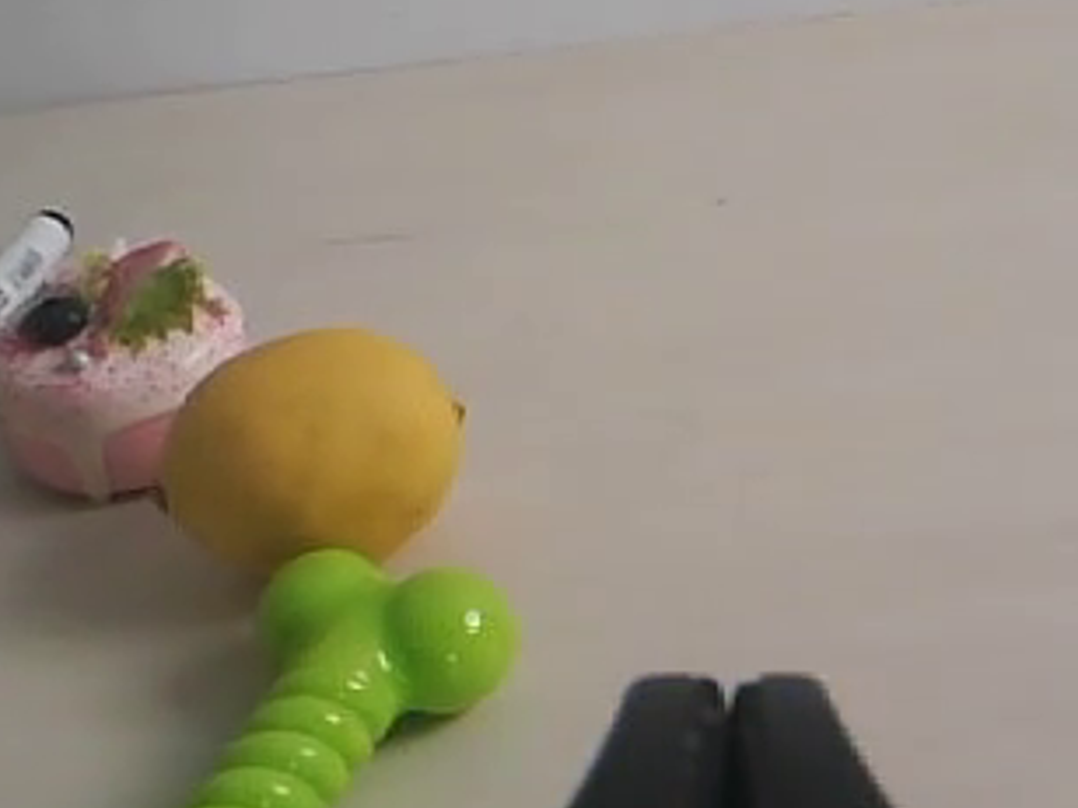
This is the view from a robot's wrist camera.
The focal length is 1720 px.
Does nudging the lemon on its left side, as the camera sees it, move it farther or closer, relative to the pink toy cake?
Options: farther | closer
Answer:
farther
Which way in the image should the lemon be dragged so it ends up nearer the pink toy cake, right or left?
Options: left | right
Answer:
left
